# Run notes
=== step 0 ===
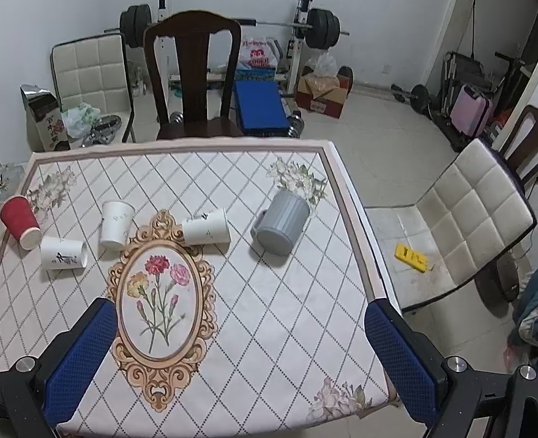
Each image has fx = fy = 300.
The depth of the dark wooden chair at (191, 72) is 116.0 cm.
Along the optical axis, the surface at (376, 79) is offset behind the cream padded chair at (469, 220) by 168.7 cm.
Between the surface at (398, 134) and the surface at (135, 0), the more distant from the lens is the surface at (398, 134).
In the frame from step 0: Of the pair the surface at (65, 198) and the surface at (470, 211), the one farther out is the surface at (470, 211).
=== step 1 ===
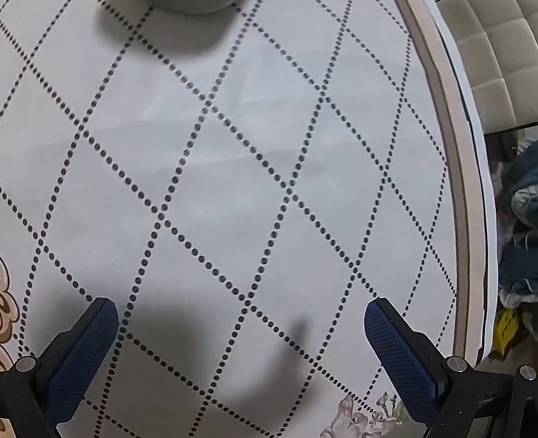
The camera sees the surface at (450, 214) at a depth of 20.1 cm.
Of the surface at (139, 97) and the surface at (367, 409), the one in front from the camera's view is the surface at (139, 97).
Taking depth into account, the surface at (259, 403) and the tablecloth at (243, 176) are 13.5 cm apart.
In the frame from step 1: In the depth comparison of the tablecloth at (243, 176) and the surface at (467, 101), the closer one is the tablecloth at (243, 176).
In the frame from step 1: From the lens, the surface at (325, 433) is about 17.3 cm away.
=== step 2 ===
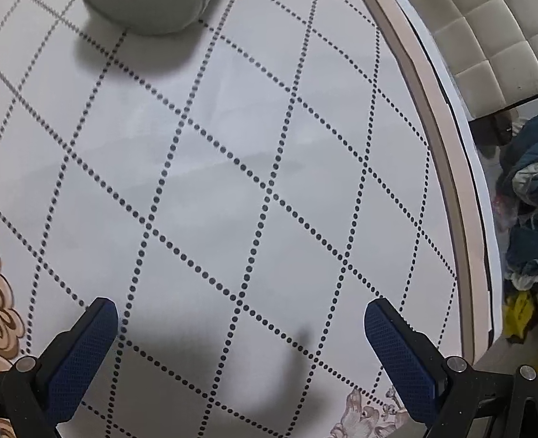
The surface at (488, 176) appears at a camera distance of 124.8 cm.
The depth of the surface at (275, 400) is 15.9 cm.
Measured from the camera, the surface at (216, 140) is 15.7 cm away.
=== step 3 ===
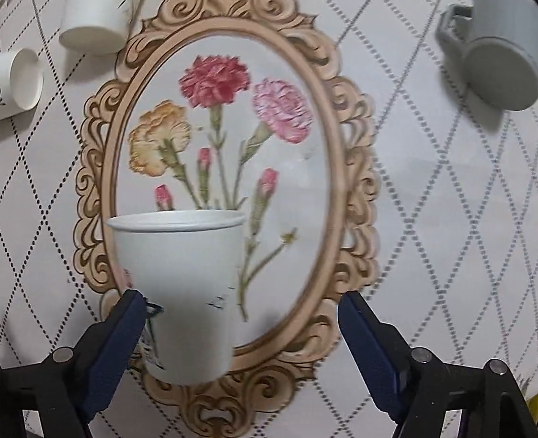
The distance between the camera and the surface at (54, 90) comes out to 17.9 cm.
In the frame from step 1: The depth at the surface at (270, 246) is 15.6 cm.
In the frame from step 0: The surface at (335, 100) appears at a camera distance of 214.9 cm.
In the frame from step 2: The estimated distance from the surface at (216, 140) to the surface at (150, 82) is 5.4 cm.
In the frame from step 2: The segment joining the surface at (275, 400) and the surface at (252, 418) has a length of 1.9 cm.
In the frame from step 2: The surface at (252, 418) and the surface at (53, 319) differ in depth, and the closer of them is the surface at (53, 319).
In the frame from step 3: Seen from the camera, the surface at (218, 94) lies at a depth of 18.7 cm.
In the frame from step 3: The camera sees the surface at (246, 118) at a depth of 18.8 cm.
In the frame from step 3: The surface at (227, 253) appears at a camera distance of 13.1 cm.
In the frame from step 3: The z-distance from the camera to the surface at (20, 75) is 14.3 cm.
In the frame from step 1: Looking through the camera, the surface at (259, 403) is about 15.6 cm away.
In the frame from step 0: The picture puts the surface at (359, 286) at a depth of 58.6 cm.
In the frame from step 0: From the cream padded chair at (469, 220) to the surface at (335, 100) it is 156.4 cm.
